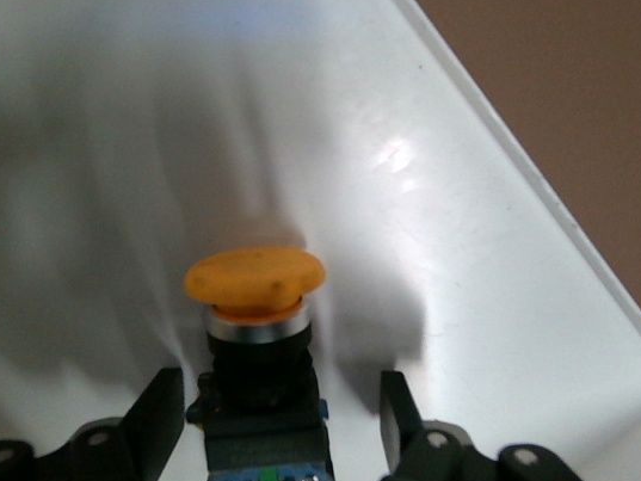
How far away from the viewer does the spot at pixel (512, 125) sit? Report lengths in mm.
It's 144 mm away.
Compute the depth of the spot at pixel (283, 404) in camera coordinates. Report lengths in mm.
Depth: 132 mm.
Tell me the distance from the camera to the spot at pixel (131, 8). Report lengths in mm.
I'd say 131 mm.
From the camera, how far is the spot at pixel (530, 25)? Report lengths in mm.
Looks like 138 mm.
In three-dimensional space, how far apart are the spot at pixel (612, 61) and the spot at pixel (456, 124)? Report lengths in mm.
Roughly 53 mm in a straight line.
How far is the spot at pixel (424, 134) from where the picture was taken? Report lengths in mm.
Looks like 142 mm.
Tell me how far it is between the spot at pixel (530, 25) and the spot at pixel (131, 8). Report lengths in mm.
Close to 119 mm.
